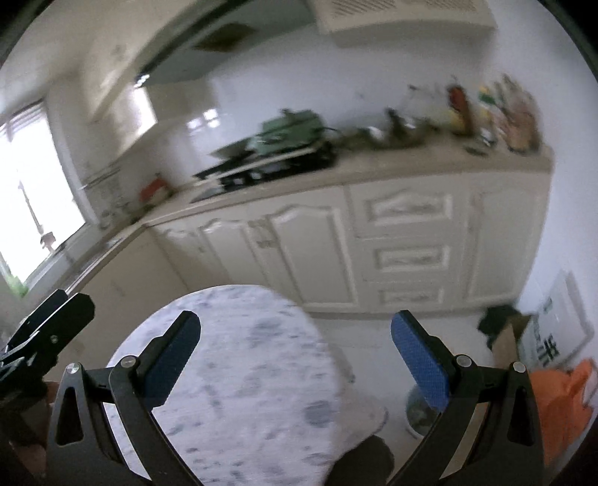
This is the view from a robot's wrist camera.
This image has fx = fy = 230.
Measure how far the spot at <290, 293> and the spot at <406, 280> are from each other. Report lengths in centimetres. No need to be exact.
57
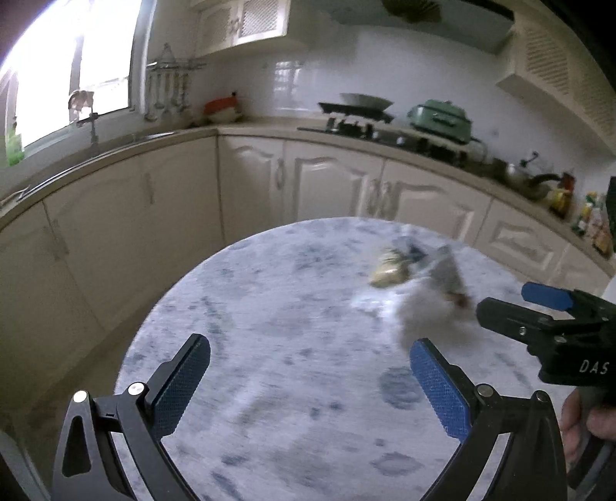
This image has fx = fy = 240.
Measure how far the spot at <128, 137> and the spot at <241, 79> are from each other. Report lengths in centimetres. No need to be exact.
91
